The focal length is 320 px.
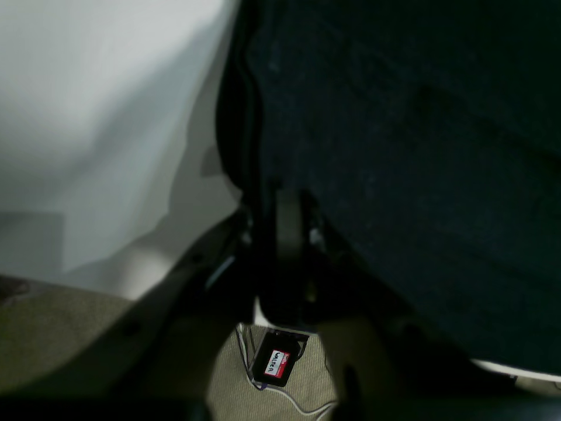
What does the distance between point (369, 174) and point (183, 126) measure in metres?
0.08

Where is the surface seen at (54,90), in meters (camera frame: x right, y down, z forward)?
(-0.083, -0.044, 0.115)

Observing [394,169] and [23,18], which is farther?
[394,169]

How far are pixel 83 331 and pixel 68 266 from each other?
0.82 m

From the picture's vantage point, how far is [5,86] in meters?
0.11

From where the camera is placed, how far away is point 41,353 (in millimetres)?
766

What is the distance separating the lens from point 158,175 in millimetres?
134

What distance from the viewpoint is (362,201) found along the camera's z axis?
14.7 centimetres

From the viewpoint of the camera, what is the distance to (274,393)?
96.4cm

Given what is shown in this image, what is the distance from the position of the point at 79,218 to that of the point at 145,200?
0.089 feet

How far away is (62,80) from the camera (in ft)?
0.38

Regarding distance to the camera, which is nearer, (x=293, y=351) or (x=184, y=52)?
(x=184, y=52)

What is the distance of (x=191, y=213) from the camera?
0.14 meters

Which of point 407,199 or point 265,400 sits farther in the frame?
point 265,400

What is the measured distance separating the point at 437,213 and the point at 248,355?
2.912ft

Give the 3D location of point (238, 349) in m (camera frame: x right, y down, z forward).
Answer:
(-0.122, 0.401, 0.911)

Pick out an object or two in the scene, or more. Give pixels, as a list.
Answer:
- T-shirt (449, 147)

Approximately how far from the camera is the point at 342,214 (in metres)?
0.14
